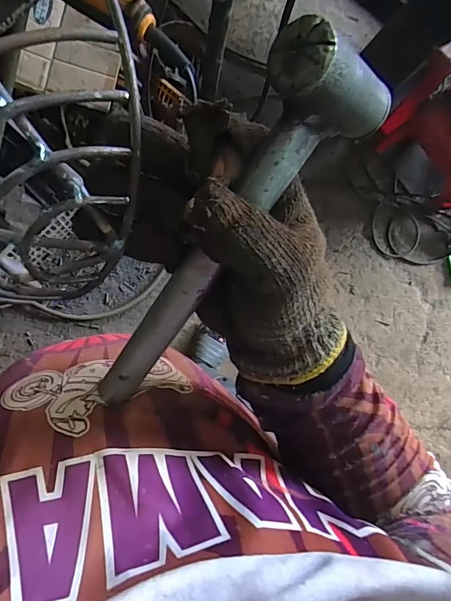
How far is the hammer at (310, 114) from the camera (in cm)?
23.6
